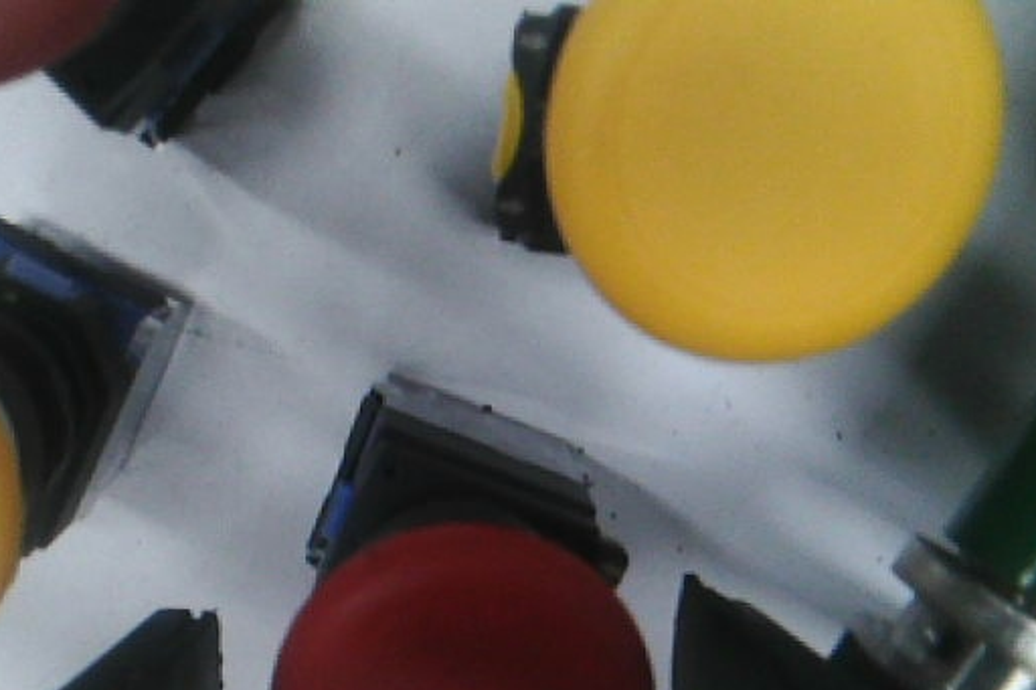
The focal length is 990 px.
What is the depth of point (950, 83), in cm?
8.2
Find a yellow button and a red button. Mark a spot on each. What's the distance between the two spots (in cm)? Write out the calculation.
Yellow button: pixel (769, 166), depth ≈ 8.4 cm
Red button: pixel (464, 686), depth ≈ 9.6 cm
Offset in the image plane ≈ 5.3 cm
Depth offset = 9.6 − 8.4 = 1.2 cm
Distance = √(offset in the image plane² + depth offset²) = √(5.3² + 1.2²) = 5.4 cm
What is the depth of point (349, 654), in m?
0.095
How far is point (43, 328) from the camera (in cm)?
12.4
